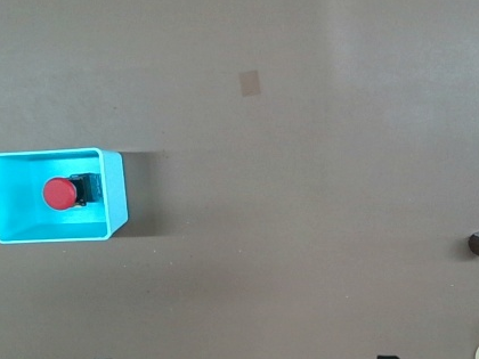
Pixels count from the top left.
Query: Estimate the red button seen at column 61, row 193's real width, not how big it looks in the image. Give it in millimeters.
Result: 38 millimeters.
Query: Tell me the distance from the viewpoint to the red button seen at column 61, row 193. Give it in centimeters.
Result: 50.4 centimeters.
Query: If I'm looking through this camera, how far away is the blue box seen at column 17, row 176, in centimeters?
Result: 55.5 centimeters.
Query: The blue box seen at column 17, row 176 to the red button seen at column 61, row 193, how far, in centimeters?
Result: 9.8 centimeters.
